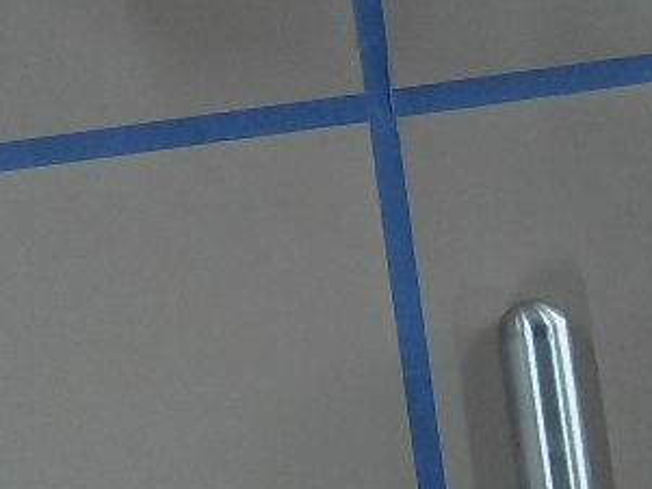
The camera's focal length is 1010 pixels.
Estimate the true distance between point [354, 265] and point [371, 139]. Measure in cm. 4.3 centimeters.
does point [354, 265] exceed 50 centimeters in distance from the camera No.
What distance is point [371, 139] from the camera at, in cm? 34.9 centimeters.
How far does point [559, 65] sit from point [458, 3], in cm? 4.1 centimeters.
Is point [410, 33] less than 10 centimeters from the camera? No.
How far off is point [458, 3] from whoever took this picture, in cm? 35.2 centimeters.
